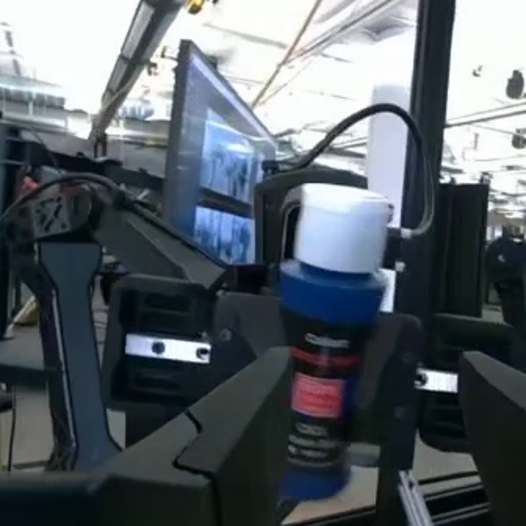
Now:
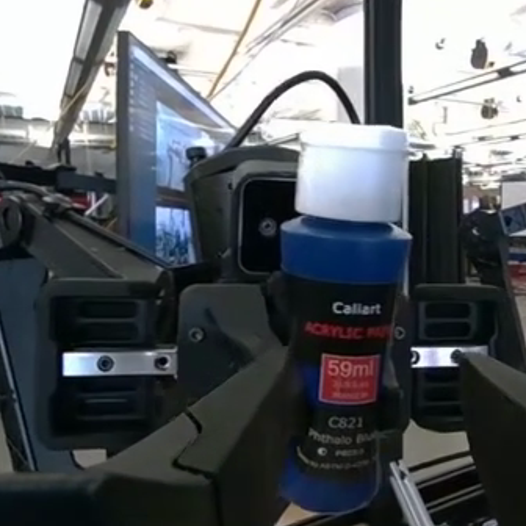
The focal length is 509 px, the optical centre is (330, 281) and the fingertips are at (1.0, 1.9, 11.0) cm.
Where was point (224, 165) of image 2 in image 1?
[292, 177]
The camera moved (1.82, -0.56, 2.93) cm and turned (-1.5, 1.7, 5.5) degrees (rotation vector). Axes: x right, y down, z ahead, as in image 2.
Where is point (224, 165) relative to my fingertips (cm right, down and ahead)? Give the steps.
Same point in image 1: (292, 177)
Lens distortion: small
With the camera's turn undone = (292, 177) rotated by (1.5, -1.7, -5.5) degrees = (266, 168)
Shift in x = 266 - 224 = 42 px
Pixels from centre = 266 - 330 = -64 px
Depth = (focal length * move right - pixels from centre * move ahead) / shift = (509 * 1.82 - (-64) * 2.93) / 42 = (926.38 - (-187.52)) / 42 = 1113.9 / 42 = 26.5 cm
Right of the camera = (x - centre x) * depth / focal length = (224 - 330) * 26.5 / 509 = -5.5 cm
Down from the camera = (y - centre y) * depth / focal length = (165 - 281) * 26.5 / 509 = -6.0 cm
From the fingertips = (right, down, depth) - fingertips = (-5.5, -6.0, 26.5) - (1.0, 1.9, 11.0) = (-6.5, -7.9, 15.5) cm
Is that point where the fingertips would close? no
